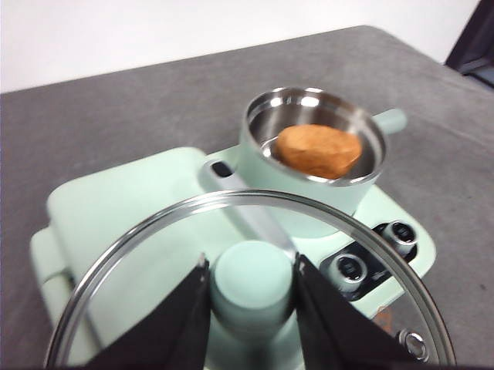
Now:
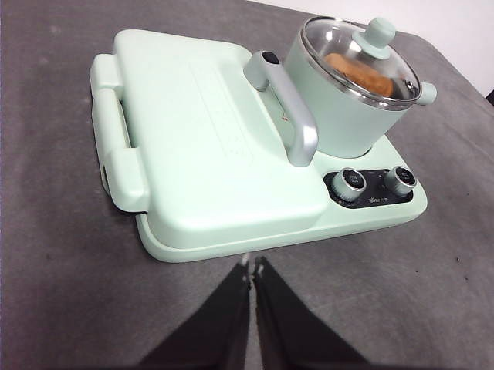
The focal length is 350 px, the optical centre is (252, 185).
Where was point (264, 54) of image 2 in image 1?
[214, 166]
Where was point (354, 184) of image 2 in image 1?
[352, 274]
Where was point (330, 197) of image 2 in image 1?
hidden
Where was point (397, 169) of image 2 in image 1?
[393, 226]
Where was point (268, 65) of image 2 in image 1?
[221, 179]
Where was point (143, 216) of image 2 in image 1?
out of view
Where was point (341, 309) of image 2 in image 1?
out of view
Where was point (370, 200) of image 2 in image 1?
[373, 277]
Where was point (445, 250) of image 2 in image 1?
[468, 281]
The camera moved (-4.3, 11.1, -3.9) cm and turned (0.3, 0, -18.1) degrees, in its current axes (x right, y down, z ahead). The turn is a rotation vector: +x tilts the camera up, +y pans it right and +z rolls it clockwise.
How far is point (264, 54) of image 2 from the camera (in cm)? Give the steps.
In image 1: (214, 166)
Lens distortion: small
Without the rotation = (214, 166) rotated by (-0.3, 0, 18.1) degrees = (222, 157)
Disparity in y = 157 − 54 = 103 px
Pixels from centre = 157 − 185 = -28 px
Depth = (focal length × move down − pixels from centre × move ahead) ÷ disparity = (350 × 11.1 − (-28) × (-3.9)) ÷ 103 = (3885 − 109.2) ÷ 103 = 3775.8 ÷ 103 = 36.7 cm
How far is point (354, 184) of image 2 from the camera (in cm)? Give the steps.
In image 1: (352, 274)
Lens distortion: small
Without the rotation = (352, 274) rotated by (-0.3, 0, 18.1) degrees = (319, 303)
Disparity in y = 303 − 184 = 119 px
Pixels from centre = 303 − 185 = 118 px
Depth = (focal length × move down − pixels from centre × move ahead) ÷ disparity = (350 × 11.1 − 118 × (-3.9)) ÷ 119 = (3885 − (-460.2)) ÷ 119 = 4345.2 ÷ 119 = 36.5 cm
